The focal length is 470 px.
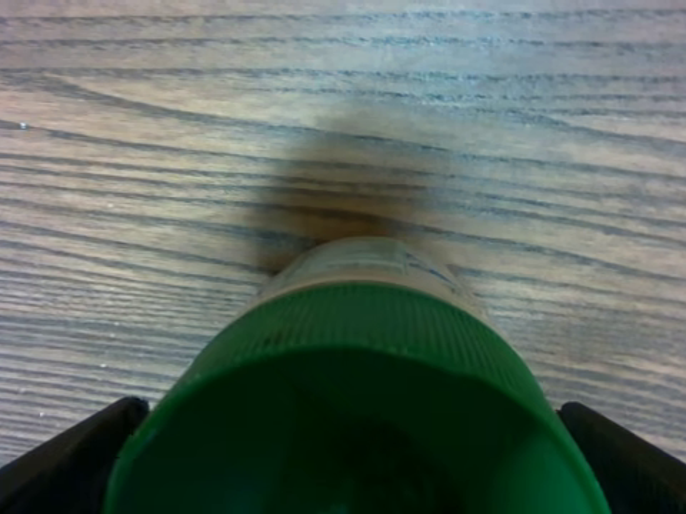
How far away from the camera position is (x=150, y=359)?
0.479 feet

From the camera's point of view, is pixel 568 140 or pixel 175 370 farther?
pixel 175 370

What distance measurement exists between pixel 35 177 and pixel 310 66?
0.290 feet

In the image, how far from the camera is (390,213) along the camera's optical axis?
0.132 m

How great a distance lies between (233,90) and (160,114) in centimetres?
2.2

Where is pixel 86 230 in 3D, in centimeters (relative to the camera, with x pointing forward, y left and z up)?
(14.1, 7.7, 0.8)

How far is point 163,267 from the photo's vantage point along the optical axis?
0.141 meters

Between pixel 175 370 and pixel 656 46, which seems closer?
pixel 656 46

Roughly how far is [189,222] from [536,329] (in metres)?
0.107

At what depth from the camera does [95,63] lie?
0.132 meters

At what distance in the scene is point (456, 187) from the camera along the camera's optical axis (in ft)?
0.425

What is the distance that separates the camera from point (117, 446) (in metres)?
0.083

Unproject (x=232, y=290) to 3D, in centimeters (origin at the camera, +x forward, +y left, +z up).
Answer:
(14.0, 3.3, -1.0)

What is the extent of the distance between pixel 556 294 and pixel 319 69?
0.305 ft

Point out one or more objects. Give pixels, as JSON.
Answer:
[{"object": "green ribbed cap", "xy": [360, 386]}]

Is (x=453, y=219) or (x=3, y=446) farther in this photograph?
(x=3, y=446)

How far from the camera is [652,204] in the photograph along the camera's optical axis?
126 mm

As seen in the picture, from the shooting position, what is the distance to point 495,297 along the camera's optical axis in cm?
13.4
